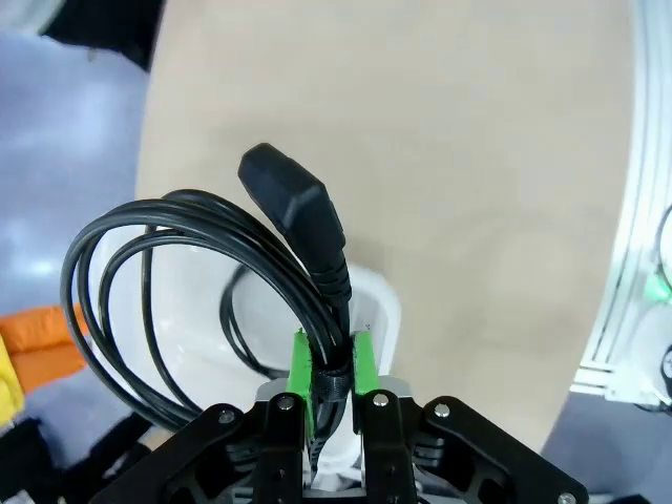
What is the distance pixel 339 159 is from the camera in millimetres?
398

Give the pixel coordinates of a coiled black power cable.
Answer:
(294,198)

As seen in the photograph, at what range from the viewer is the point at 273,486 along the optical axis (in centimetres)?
7.4

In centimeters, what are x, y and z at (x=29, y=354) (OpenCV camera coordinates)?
(-110.5, 34.7, 103.7)

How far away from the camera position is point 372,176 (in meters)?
0.393

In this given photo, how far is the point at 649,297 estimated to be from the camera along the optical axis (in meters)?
0.462

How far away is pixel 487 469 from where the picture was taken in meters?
0.083

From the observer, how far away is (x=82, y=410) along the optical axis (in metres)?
1.930

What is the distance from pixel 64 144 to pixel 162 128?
67.20 inches

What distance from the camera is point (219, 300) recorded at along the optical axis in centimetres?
45.7

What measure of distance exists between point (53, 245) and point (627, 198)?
2400 mm

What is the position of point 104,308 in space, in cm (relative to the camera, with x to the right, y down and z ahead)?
(-11.8, 2.5, 17.0)

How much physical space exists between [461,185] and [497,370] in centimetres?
21.3

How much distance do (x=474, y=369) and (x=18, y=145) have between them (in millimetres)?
2617

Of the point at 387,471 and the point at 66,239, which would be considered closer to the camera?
the point at 387,471

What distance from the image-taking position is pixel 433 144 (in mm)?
372

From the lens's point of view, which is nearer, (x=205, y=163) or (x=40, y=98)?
(x=205, y=163)

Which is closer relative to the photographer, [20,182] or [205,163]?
[205,163]
